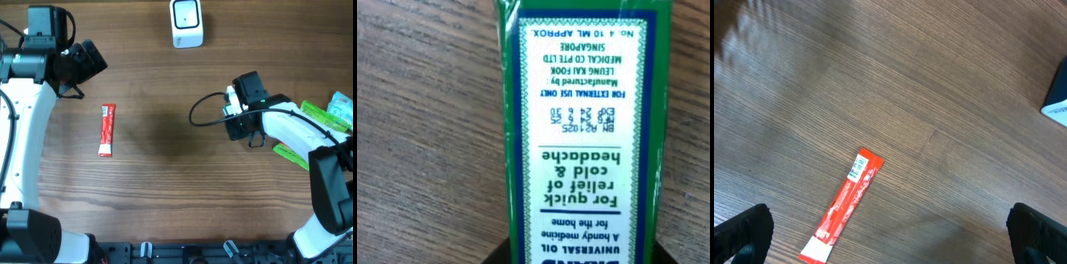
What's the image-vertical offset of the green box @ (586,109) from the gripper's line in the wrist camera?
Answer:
Moving 0.049 m up aligns it.
